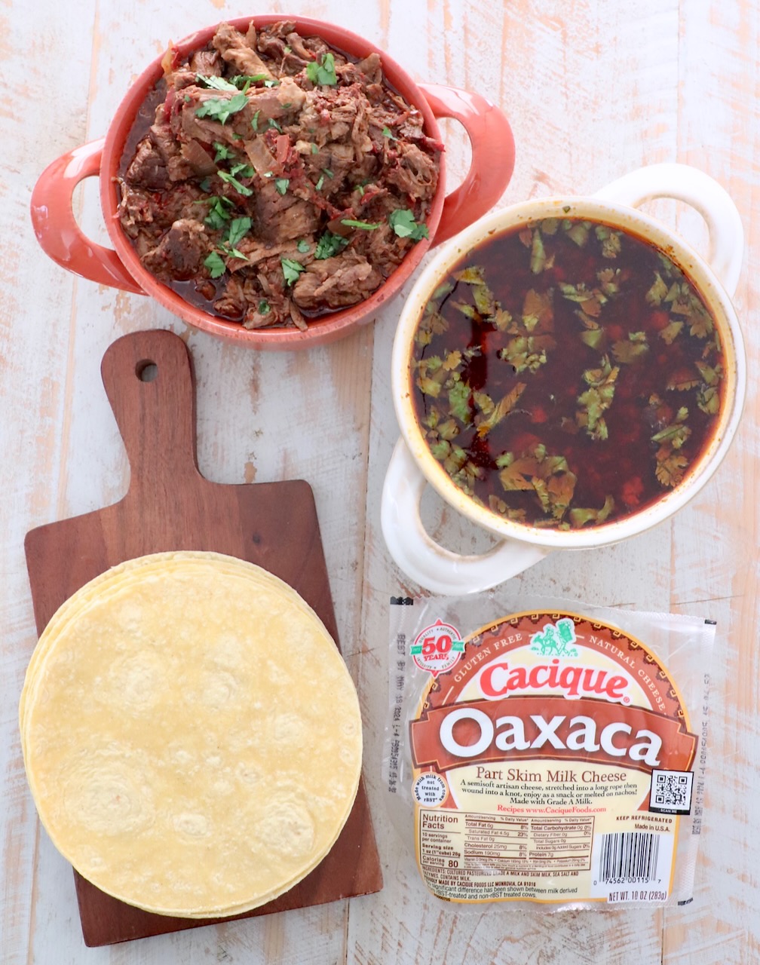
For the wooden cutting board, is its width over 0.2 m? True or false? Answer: False
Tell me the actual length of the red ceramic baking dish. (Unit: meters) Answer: around 0.19 m
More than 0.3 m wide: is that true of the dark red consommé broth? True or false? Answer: False
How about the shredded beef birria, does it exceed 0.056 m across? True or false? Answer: True
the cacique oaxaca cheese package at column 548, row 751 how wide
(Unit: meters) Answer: 0.15 m wide.
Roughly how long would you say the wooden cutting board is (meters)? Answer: It measures roughly 0.26 m.
